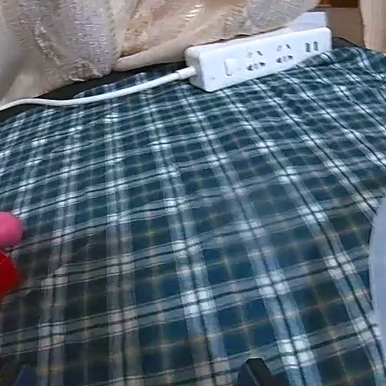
depth reading for the surface at <89, 361> ... 15 cm
camera-to-surface at <272, 367> distance ... 14 cm
range to the surface at <10, 90> ... 43 cm
